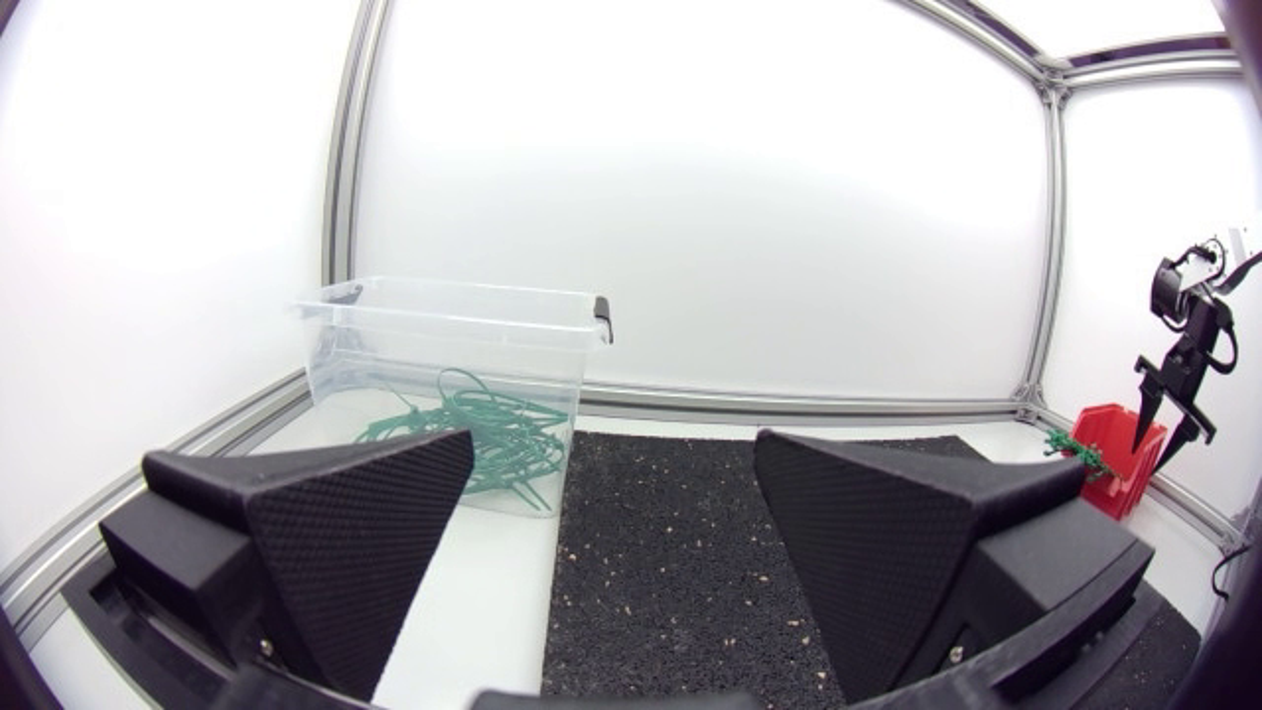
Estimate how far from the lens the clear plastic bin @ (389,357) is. That's 12.6 in.
